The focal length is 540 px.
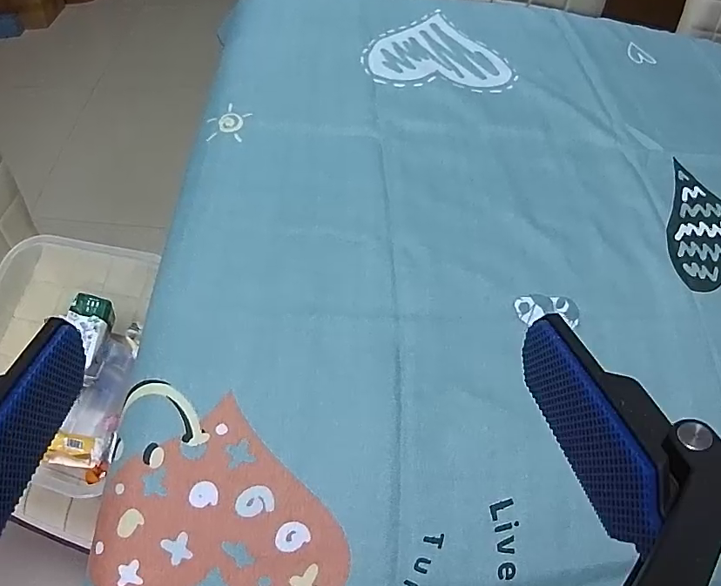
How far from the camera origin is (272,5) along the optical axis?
1.859 ft

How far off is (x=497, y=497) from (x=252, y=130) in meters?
0.353

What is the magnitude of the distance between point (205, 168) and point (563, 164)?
320 millimetres

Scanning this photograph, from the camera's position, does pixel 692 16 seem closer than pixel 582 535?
No

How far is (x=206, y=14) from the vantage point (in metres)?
1.878

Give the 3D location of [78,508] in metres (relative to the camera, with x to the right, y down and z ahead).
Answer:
(-0.321, 0.276, 0.547)

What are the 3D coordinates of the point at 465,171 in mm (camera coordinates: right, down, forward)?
(90, -101, 445)

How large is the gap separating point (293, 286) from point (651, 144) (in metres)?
0.401

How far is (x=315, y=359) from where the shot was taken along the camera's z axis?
34.6 centimetres

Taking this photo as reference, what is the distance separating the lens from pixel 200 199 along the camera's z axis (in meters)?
0.406

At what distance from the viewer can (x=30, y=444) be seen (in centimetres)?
8.2

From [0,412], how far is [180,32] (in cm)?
209.4

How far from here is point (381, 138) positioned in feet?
1.496

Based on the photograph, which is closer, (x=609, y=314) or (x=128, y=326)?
(x=609, y=314)

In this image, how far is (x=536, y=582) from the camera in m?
0.280

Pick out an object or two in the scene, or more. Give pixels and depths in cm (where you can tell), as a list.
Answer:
- clear bin (18, 269)
- bench (436, 230): 41.0 cm

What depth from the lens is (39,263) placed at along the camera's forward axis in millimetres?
561

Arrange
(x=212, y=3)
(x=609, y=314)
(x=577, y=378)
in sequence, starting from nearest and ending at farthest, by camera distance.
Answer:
(x=577, y=378) → (x=609, y=314) → (x=212, y=3)
